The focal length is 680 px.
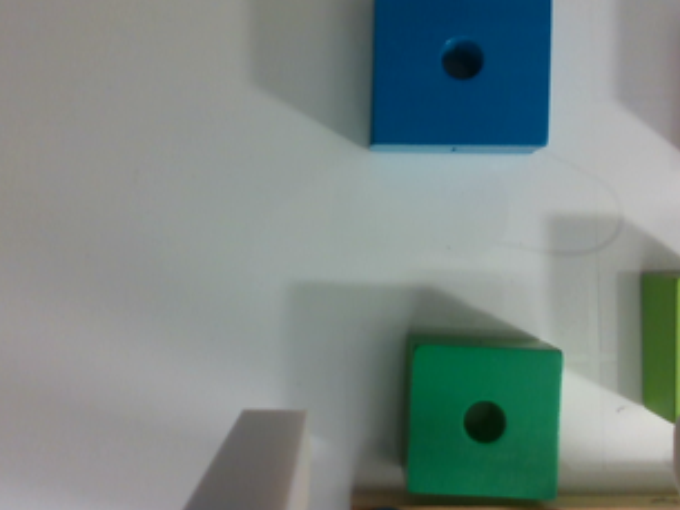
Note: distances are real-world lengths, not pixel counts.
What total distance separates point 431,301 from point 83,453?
16.8 centimetres

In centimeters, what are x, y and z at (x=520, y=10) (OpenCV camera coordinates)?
(7.1, -9.7, 27.2)

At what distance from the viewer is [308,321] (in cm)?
30.5

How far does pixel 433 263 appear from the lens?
30.4 cm

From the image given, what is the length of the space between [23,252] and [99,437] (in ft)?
0.29

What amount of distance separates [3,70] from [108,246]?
0.09m

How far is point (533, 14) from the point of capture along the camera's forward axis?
10.69 inches

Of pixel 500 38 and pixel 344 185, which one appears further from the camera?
pixel 344 185

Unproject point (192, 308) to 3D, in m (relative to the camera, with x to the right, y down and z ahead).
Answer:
(-0.065, 0.024, 0.305)

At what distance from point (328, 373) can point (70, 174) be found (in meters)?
0.14

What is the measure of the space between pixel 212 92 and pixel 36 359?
14.2cm

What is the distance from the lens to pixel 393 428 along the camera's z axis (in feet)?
1.00

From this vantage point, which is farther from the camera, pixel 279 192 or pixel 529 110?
pixel 279 192

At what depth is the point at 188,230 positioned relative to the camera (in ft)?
1.00

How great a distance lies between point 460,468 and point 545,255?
0.10 metres

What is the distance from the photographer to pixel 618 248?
0.30 metres

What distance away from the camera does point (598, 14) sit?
11.84 inches

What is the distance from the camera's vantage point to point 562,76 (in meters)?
0.30

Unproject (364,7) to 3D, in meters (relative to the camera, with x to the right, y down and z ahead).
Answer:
(0.011, -0.109, 0.301)

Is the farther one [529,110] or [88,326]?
[88,326]

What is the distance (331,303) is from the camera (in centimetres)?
30.5
